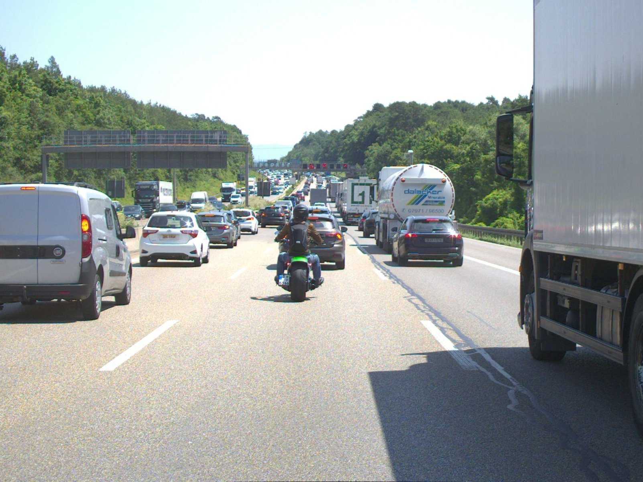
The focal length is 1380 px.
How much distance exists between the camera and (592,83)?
10.9 meters

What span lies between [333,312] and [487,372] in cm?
755

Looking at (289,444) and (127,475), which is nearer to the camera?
(127,475)

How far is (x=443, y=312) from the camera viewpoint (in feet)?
68.2

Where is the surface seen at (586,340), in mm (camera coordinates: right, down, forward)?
(2249, 835, 11675)

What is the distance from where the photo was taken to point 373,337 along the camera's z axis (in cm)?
1659

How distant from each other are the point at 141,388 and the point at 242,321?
7.14 metres

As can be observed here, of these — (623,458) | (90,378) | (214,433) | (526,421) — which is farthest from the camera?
(90,378)

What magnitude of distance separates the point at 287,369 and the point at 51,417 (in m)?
3.46

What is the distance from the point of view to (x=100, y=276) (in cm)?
1843

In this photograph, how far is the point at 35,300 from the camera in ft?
62.2

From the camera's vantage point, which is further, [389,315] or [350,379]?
[389,315]

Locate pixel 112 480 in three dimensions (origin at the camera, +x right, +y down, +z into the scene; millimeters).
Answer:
(-1182, 1352, 7815)

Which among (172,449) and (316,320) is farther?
(316,320)

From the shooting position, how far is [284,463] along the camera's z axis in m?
8.34

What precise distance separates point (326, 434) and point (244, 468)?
5.22 ft

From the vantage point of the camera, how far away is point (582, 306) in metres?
12.4

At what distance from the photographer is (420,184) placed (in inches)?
2002

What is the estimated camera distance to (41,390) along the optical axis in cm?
1164

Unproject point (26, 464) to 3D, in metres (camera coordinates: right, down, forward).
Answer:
(-1.76, 1.33, 8.23)

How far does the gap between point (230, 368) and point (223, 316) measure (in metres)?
6.33

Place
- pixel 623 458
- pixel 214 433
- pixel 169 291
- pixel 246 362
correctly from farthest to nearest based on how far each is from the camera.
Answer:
pixel 169 291 > pixel 246 362 > pixel 214 433 > pixel 623 458

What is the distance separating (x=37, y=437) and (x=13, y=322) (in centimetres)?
952
